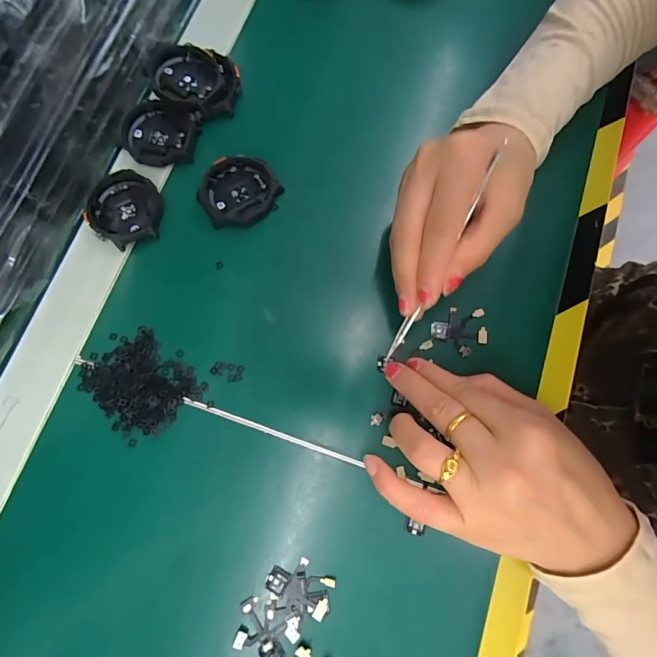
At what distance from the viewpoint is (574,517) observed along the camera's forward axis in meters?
0.173

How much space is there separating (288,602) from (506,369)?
0.608 feet

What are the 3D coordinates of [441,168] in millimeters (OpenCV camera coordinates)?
(55, -78, 184)

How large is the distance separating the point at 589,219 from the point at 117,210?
0.328 metres

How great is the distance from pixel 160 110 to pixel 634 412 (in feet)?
1.495

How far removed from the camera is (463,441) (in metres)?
0.188

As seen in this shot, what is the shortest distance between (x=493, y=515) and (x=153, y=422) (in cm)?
19.3

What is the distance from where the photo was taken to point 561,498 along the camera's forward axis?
17.1 centimetres

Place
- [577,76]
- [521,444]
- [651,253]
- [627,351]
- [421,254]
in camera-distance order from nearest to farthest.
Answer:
[521,444]
[421,254]
[577,76]
[627,351]
[651,253]

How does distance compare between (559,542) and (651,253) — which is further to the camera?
(651,253)

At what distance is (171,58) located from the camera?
0.271 metres

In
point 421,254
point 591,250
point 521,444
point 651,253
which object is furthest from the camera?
point 651,253

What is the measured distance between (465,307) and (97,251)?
0.807 ft

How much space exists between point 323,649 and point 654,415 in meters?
0.317

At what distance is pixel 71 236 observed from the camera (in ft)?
0.860

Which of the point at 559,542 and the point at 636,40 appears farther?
the point at 636,40

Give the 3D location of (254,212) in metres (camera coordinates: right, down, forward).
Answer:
(-0.050, -0.078, 0.253)

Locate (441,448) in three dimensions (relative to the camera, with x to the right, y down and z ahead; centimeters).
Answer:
(5.5, 5.8, 18.3)

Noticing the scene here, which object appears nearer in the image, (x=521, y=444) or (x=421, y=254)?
(x=521, y=444)

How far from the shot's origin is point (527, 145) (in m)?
0.214

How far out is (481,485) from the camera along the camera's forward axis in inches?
6.84

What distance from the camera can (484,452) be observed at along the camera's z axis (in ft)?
0.590

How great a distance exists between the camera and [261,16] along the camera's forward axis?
12.99 inches
